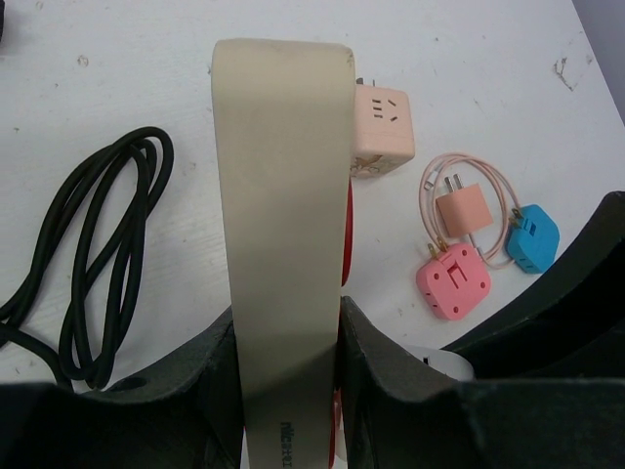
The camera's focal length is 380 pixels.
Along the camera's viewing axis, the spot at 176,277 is 27.1 centimetres out.
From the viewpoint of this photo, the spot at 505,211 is 41.0 centimetres away.
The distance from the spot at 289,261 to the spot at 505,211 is 38.1 centimetres.
